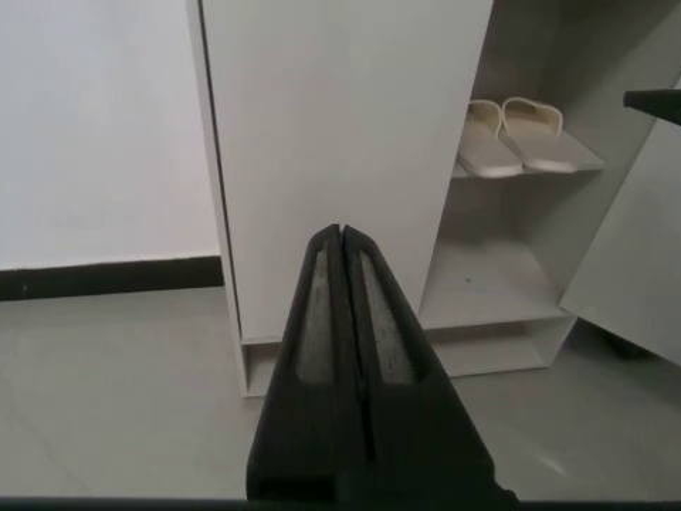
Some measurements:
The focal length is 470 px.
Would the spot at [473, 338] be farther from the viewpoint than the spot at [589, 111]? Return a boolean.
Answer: True
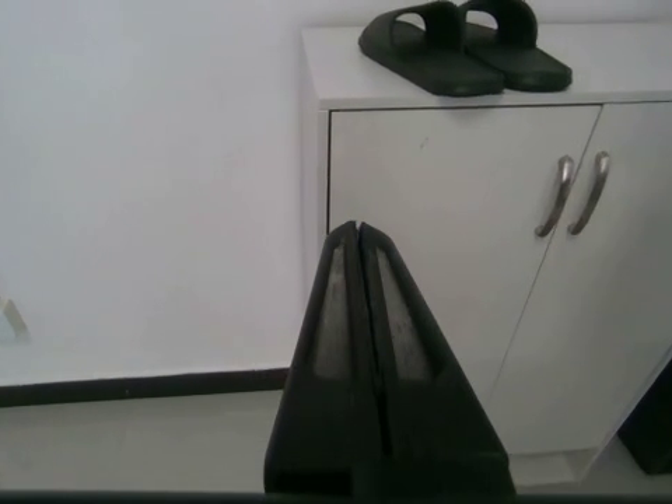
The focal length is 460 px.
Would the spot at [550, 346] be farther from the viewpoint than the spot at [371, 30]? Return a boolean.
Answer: True
